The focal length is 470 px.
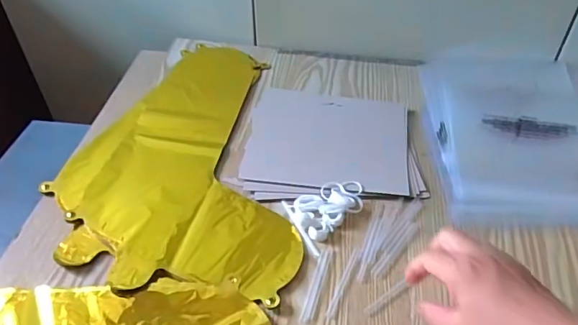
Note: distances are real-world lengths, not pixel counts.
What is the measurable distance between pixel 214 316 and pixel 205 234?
3.68 inches

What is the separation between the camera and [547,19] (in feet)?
2.226

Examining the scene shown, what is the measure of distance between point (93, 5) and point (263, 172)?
629mm

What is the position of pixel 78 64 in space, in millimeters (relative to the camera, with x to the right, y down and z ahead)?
(-449, -209, 999)

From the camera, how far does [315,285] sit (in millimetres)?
444

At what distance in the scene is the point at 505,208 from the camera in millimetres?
522

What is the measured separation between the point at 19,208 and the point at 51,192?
4.3 cm

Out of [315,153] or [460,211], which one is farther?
[315,153]

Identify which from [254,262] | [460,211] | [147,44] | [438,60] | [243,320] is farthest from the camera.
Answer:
[147,44]

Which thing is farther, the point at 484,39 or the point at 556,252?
the point at 484,39

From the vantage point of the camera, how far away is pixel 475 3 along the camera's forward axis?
716 millimetres

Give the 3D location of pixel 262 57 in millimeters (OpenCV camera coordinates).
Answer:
(-43, -168, 745)

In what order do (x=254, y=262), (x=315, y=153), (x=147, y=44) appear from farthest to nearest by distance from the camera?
(x=147, y=44) > (x=315, y=153) > (x=254, y=262)

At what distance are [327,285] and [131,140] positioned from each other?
31.4 cm

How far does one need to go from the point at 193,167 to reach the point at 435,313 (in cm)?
31.7

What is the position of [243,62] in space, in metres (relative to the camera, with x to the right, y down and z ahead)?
(-0.070, -0.154, 0.722)

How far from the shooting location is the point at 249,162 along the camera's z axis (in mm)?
567

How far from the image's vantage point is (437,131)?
608 mm

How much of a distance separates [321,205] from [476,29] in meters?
0.424

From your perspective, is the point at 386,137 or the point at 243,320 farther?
the point at 386,137

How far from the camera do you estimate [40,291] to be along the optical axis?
440 mm

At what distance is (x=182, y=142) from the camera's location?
1.935ft

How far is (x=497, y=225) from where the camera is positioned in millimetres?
501
